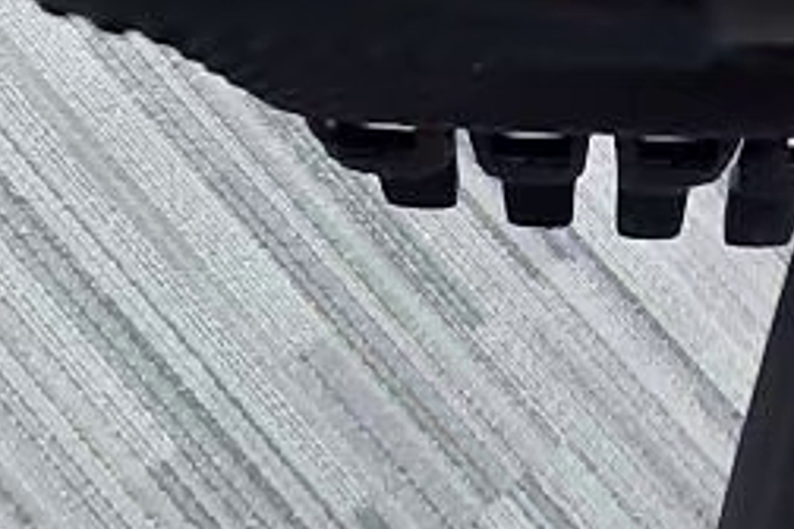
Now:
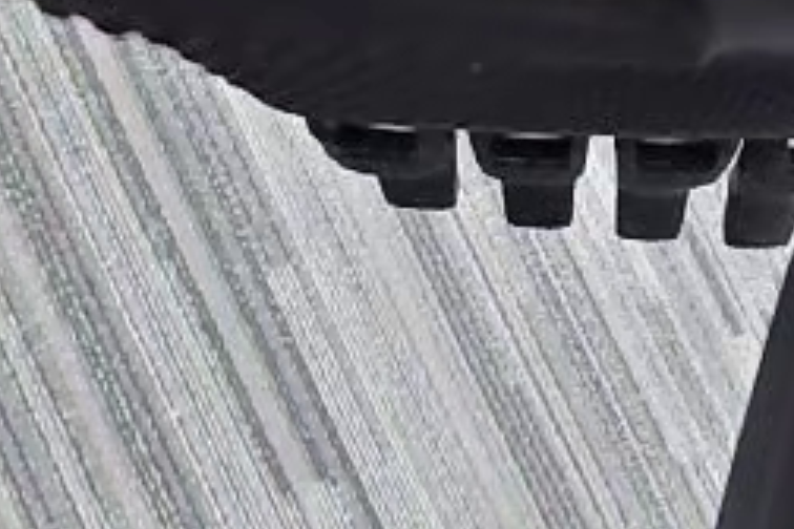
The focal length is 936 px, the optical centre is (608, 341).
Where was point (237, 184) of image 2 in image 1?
hidden
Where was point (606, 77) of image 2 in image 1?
on the gripper
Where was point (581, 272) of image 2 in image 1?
hidden
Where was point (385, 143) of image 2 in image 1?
on the gripper
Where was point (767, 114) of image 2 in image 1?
on the gripper
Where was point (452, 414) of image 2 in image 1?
hidden
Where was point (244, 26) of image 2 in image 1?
on the gripper
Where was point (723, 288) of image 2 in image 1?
out of view
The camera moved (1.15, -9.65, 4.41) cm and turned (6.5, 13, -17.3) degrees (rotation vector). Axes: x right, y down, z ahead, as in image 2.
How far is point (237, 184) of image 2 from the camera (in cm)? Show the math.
Match in image 1: hidden, so can't triangulate
Estimated depth ~ 57.9 cm
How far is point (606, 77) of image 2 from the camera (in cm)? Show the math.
Match in image 1: it moves with the camera, so can't triangulate
Estimated depth ~ 7.0 cm
